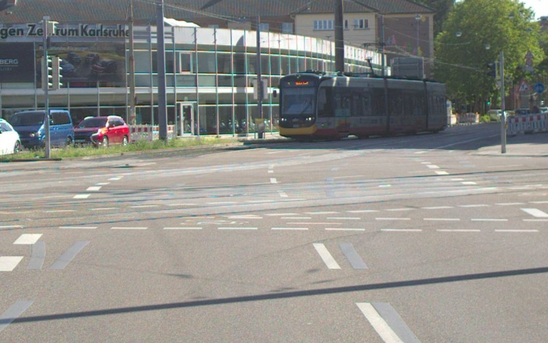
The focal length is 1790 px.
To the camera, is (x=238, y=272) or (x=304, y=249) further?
(x=304, y=249)

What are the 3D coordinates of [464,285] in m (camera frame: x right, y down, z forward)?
(1.76, 1.05, 16.69)

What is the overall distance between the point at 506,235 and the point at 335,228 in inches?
87.4

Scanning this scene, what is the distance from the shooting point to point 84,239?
21.4 meters

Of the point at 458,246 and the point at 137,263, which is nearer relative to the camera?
the point at 137,263

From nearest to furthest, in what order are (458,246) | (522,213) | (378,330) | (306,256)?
(378,330), (306,256), (458,246), (522,213)

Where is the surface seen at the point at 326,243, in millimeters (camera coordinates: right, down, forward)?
(609, 831, 20841)

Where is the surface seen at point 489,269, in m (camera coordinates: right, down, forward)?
(2.19, 0.99, 18.32)

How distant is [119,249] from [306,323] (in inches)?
259

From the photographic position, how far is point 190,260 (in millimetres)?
18840

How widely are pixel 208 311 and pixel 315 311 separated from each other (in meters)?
0.86

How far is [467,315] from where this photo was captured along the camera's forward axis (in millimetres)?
14402

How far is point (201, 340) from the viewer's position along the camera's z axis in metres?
12.6

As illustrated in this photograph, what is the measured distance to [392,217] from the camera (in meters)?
24.9

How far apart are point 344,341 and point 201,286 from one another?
154 inches

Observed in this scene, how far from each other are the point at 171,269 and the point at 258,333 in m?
4.95

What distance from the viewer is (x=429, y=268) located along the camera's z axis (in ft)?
60.0

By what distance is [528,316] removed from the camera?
1435cm

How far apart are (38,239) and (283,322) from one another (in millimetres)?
7991

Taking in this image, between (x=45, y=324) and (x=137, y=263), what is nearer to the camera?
(x=45, y=324)

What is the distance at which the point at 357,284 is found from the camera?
16683 mm

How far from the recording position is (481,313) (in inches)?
575

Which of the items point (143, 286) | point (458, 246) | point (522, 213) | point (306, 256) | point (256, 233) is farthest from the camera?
point (522, 213)
